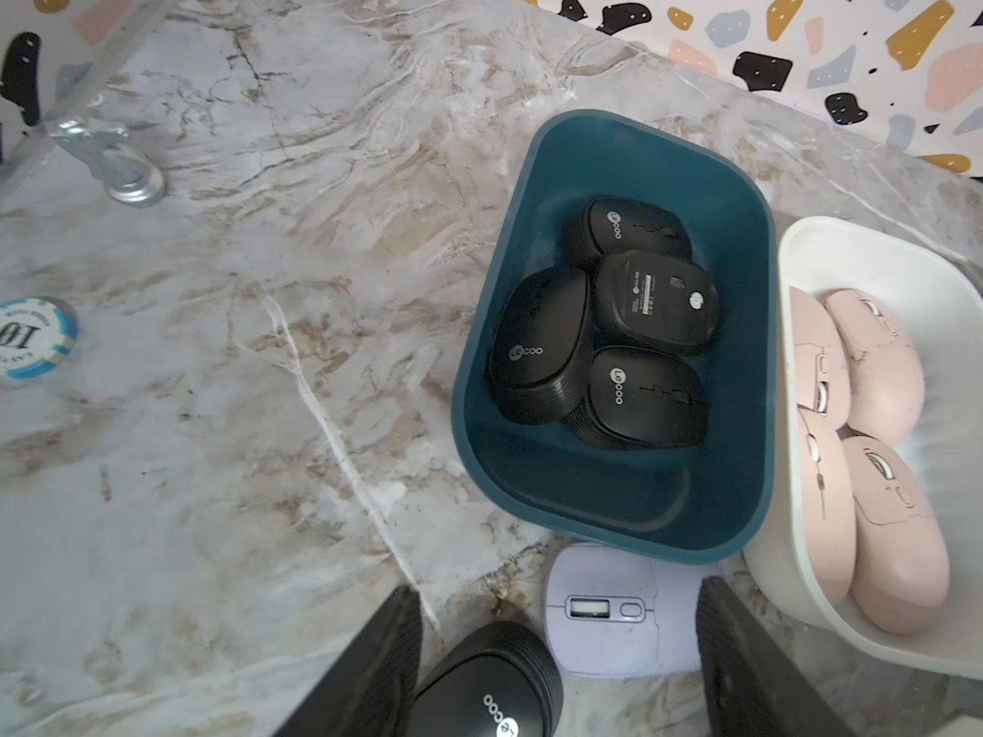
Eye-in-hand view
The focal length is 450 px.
Of the two objects the poker chip near (x=21, y=337) and the black mouse near (x=485, y=691), the farther one from the fingertips is the poker chip.
The vertical direction in the picture that takes the loose lavender mouse near (x=619, y=613) to the poker chip near (x=21, y=337) is up.
To reach the poker chip near (x=21, y=337), the loose lavender mouse near (x=619, y=613) would have to move horizontally in the image, toward the left.
